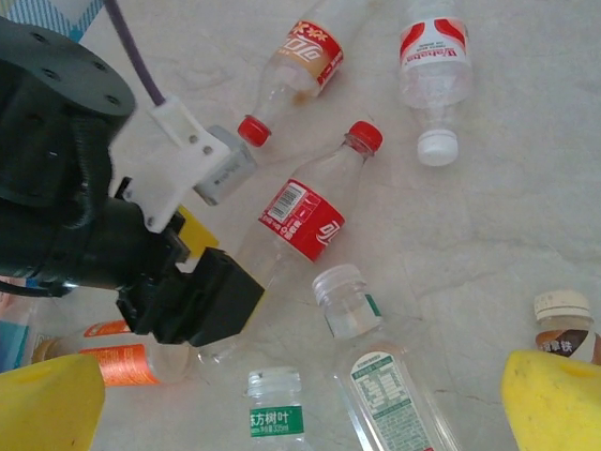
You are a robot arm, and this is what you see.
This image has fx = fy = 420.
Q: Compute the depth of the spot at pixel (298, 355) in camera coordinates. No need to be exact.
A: Approximately 36 centimetres.
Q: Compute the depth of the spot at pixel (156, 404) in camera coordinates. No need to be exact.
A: Approximately 38 centimetres.
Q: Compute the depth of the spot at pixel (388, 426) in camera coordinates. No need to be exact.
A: Approximately 27 centimetres.
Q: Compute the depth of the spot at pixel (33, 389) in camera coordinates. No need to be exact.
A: Approximately 7 centimetres.
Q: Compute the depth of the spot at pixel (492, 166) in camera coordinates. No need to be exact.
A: Approximately 36 centimetres.
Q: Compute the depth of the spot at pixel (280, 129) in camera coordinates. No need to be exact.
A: Approximately 45 centimetres.
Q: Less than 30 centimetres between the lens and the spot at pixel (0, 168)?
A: Yes.
